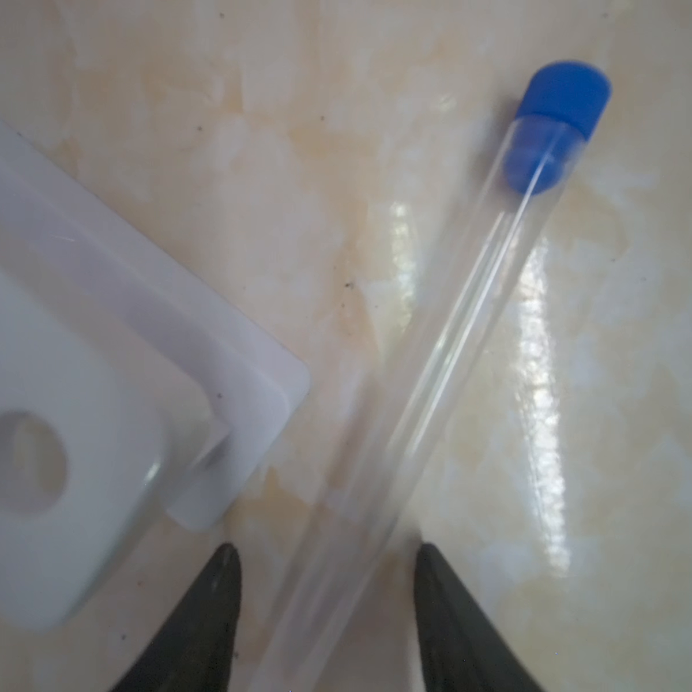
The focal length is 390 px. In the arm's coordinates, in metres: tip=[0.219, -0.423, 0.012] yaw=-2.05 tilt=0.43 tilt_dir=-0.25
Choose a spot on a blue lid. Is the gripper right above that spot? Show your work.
Blue lid: pixel (567, 94)
Where the gripper would land: (322, 555)
Error right in the image ≈ 0.051 m
Error up in the image ≈ 0.097 m
Image right, in the arm's axes = (cos(yaw), sin(yaw)) = (cos(-2.05), sin(-2.05)) = (-0.461, -0.887)
Image up, in the arm's axes = (-sin(yaw), cos(yaw)) = (0.887, -0.461)
Move = error right · image right + error up · image up = 0.051 · (-0.461, -0.887) + 0.097 · (0.887, -0.461) = (0.063, -0.090) m
Goal = tip + move = (0.219, -0.423) + (0.063, -0.090) = (0.282, -0.513) m
Distance to move = √(0.063² + (-0.090)²) = 0.110 m
Lined up (within 0.02 m)? 0.110 ≥ 0.02, so no
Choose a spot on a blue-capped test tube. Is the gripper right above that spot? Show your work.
Blue-capped test tube: pixel (471, 277)
Where the gripper would land: (322, 555)
Error right in the image ≈ 0.036 m
Error up in the image ≈ 0.065 m
Image right, in the arm's axes = (cos(yaw), sin(yaw)) = (cos(-2.05), sin(-2.05)) = (-0.461, -0.887)
Image up, in the arm's axes = (-sin(yaw), cos(yaw)) = (0.887, -0.461)
Move = error right · image right + error up · image up = 0.036 · (-0.461, -0.887) + 0.065 · (0.887, -0.461) = (0.041, -0.062) m
Goal = tip + move = (0.219, -0.423) + (0.041, -0.062) = (0.260, -0.485) m
Distance to move = √(0.041² + (-0.062)²) = 0.074 m
Lined up (within 0.02 m)? 0.074 ≥ 0.02, so no
